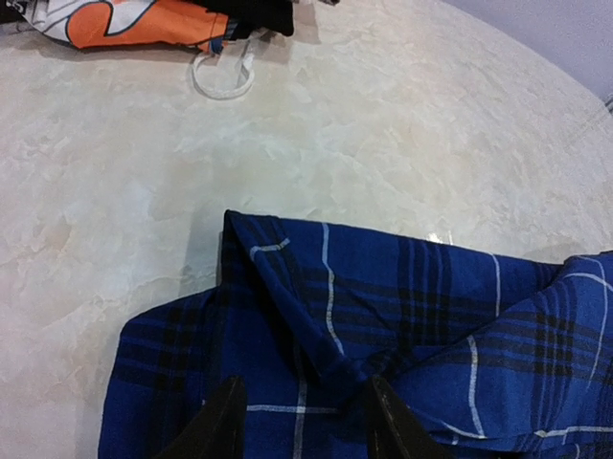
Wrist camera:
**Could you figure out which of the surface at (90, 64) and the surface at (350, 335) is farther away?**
surface at (90, 64)

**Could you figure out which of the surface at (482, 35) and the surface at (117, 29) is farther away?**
surface at (482, 35)

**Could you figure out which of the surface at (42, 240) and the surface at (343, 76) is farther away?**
surface at (343, 76)

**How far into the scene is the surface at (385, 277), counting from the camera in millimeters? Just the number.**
169

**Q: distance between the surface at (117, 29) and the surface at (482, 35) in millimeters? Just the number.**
500

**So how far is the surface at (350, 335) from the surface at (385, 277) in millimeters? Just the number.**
38

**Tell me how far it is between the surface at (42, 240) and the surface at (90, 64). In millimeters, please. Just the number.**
148

